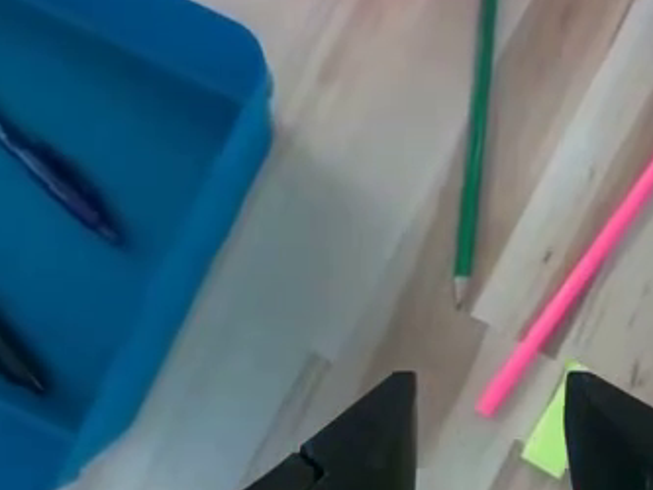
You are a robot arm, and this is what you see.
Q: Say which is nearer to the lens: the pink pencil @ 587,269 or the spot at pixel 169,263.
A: spot at pixel 169,263
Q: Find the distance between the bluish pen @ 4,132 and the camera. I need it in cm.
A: 30.9
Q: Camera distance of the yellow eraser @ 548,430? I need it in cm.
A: 27.0
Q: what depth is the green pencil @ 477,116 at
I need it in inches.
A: 11.6
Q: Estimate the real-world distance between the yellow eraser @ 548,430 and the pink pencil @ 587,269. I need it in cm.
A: 7.6
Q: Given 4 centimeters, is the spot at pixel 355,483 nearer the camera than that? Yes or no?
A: no
